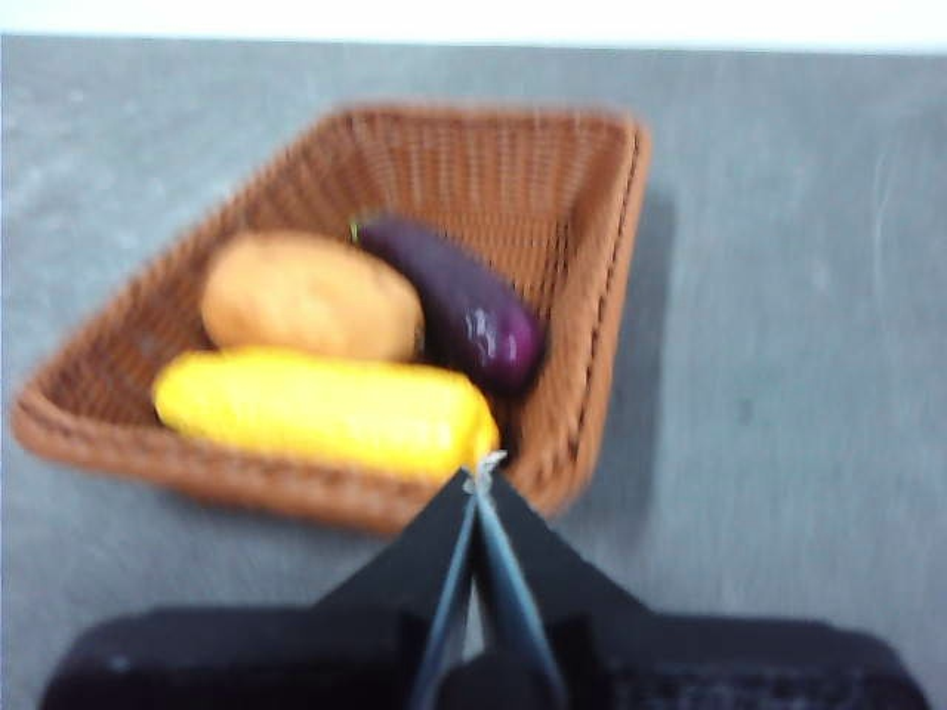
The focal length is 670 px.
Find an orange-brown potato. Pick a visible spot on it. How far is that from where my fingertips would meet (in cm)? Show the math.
Where the fingertips would meet: pixel (484, 481), depth: about 13.4 cm
Orange-brown potato: pixel (309, 296), depth: about 25.1 cm
Ahead = object depth - fingertip depth = 25.1 - 13.4 = 11.7 cm
Right of the fingertips: about -6.6 cm
Down from the fingertips: about -4.7 cm
Distance = sqrt(ahead^2 + right^2 + down^2) = sqrt(11.7^2 + (-6.6)^2 + (-4.7)^2) = 14.2 cm
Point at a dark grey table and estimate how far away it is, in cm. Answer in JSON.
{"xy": [784, 296], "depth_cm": 34.3}
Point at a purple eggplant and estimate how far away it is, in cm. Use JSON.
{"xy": [460, 299], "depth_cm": 27.1}
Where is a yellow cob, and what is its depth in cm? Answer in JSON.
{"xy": [318, 413], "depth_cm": 22.3}
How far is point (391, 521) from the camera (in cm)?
17.8
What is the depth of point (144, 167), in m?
0.49
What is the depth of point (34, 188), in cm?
47.6
